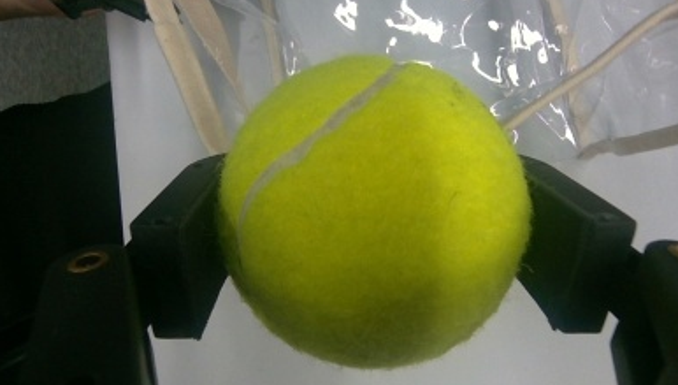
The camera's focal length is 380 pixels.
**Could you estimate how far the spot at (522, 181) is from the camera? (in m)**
~0.082 meters

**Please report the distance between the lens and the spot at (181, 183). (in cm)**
~8.7 centimeters

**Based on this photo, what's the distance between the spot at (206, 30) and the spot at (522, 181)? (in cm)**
~16.3 centimeters

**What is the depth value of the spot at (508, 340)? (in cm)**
~30.7 centimeters

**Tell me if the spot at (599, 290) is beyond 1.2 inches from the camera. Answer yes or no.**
yes

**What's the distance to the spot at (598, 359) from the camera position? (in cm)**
~30.3 centimeters

